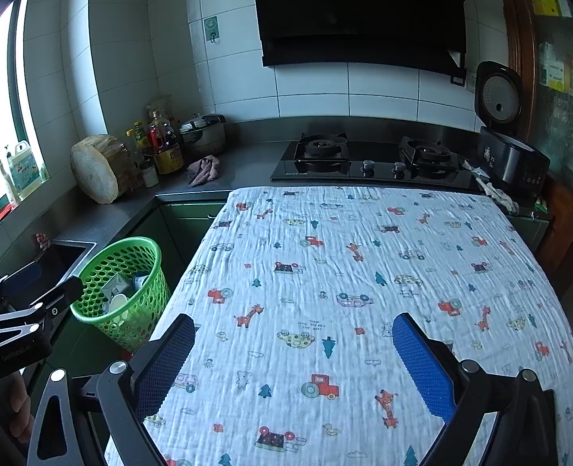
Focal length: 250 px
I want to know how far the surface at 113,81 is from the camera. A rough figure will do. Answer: About 74 cm
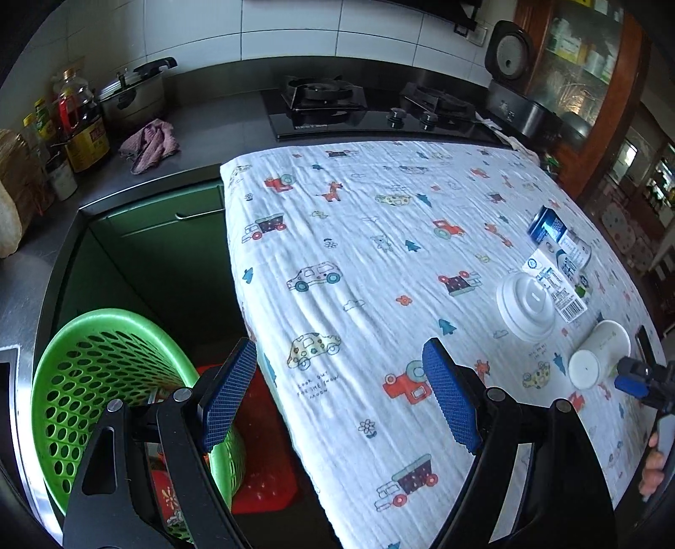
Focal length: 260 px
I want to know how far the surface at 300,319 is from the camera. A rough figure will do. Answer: About 22 cm
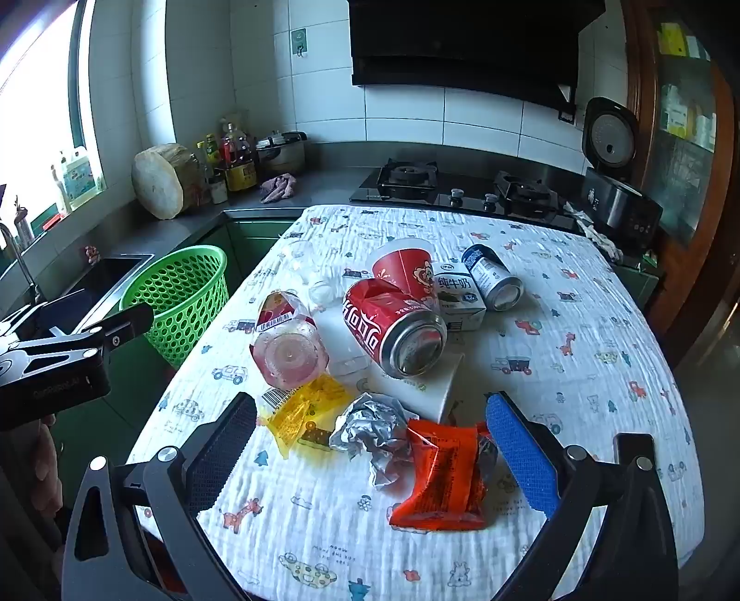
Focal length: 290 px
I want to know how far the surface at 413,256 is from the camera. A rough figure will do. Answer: About 33 cm
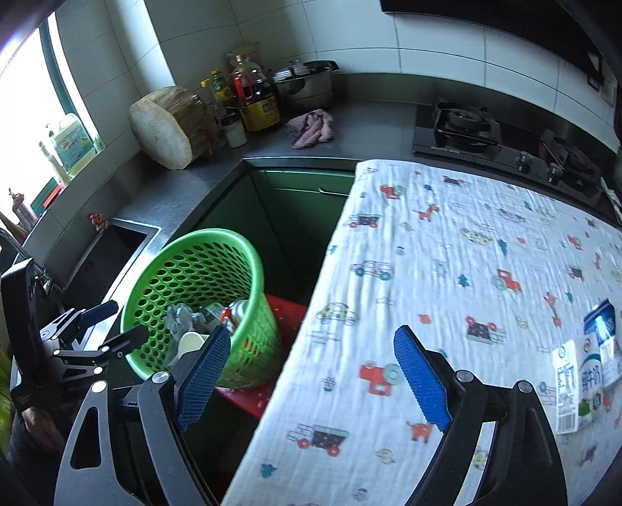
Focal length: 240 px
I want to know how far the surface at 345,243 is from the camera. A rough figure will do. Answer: About 32 cm
